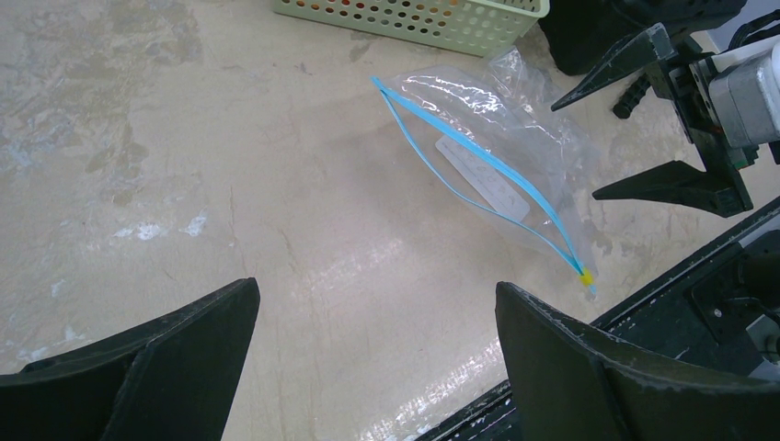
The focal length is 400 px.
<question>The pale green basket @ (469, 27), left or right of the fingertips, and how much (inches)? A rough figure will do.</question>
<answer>3 in right</answer>
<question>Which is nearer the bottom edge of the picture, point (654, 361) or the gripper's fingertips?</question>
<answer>point (654, 361)</answer>
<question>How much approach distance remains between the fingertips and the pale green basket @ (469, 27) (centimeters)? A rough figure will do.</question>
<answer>36 cm</answer>
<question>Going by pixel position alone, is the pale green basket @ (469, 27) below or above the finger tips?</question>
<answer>above</answer>
